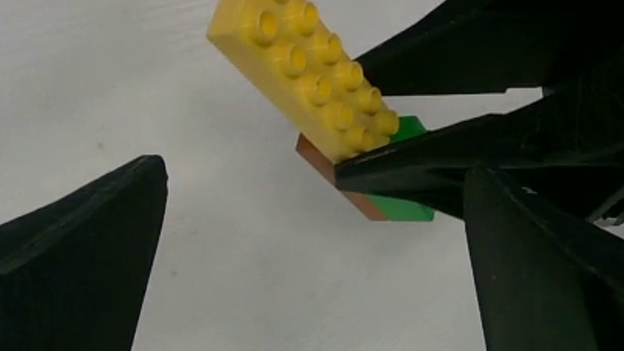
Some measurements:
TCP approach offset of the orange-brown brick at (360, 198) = 33 mm.
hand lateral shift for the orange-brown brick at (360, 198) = 16 mm right.
